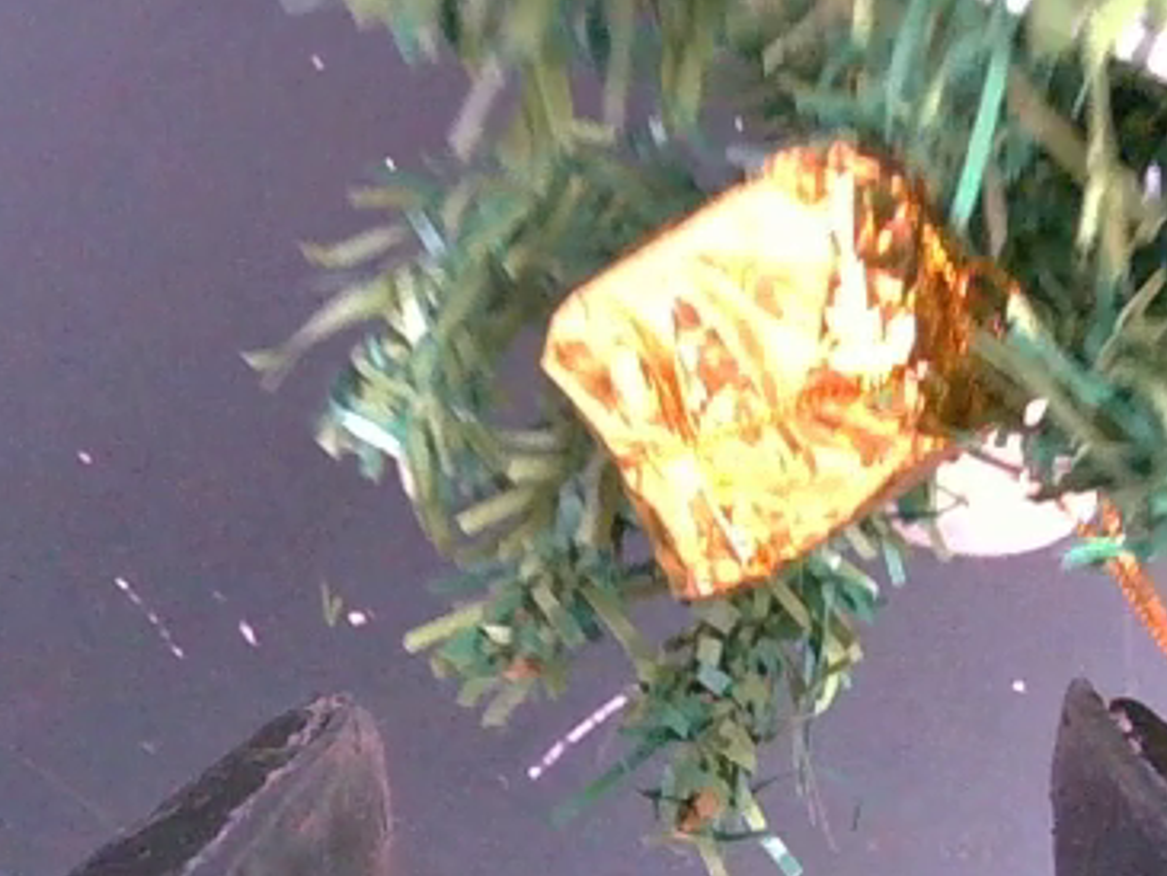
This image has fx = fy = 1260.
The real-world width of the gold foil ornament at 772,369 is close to 1.5 inches.
